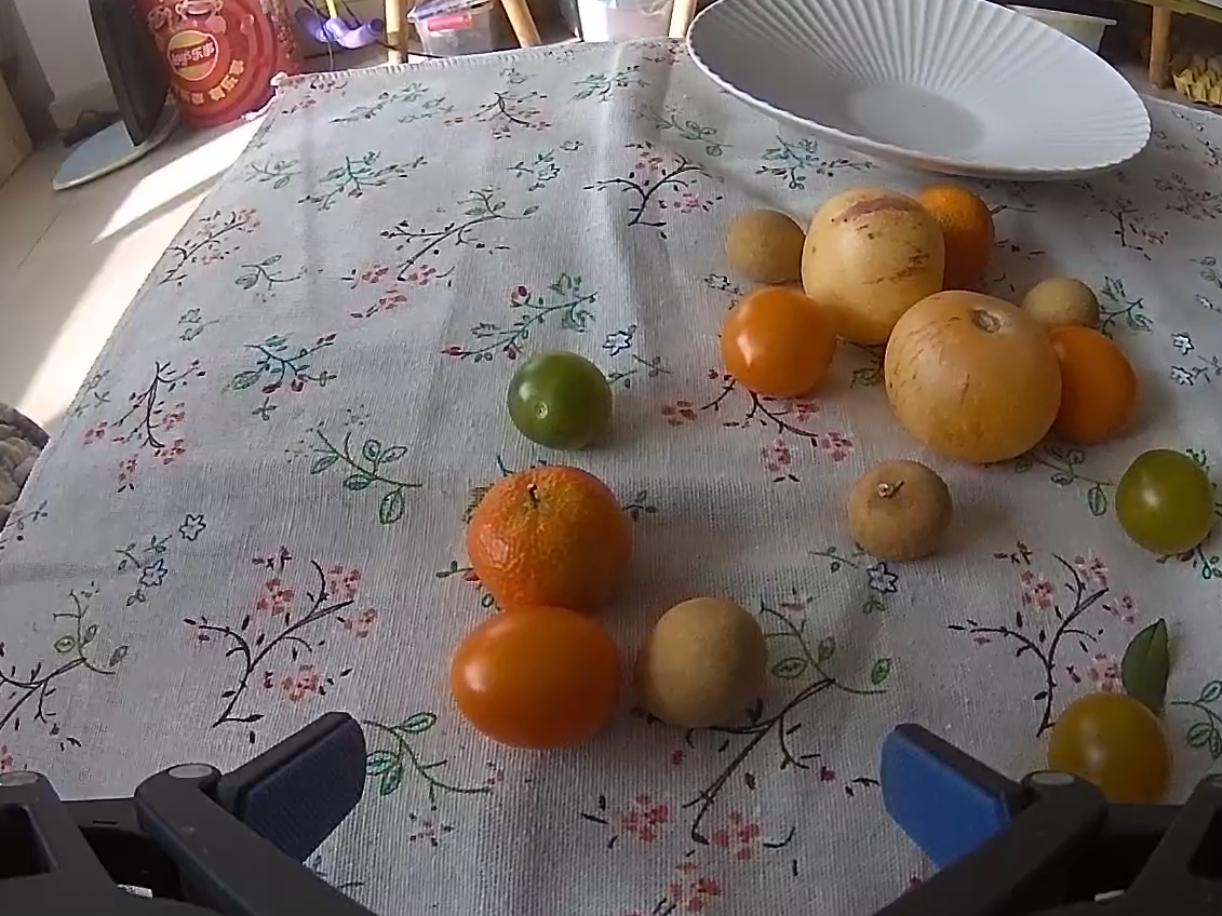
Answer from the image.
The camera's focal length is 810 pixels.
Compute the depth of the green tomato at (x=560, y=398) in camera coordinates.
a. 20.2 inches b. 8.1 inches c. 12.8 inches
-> b
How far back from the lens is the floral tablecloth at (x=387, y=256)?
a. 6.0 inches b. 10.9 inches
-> b
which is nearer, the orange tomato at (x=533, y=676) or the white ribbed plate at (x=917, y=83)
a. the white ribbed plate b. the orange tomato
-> b
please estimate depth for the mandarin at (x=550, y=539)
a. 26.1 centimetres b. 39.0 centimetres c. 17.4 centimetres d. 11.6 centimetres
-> c
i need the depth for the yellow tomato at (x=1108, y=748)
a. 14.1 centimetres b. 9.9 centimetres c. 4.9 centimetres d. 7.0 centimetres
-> a
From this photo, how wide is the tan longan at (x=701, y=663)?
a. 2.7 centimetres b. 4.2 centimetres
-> a
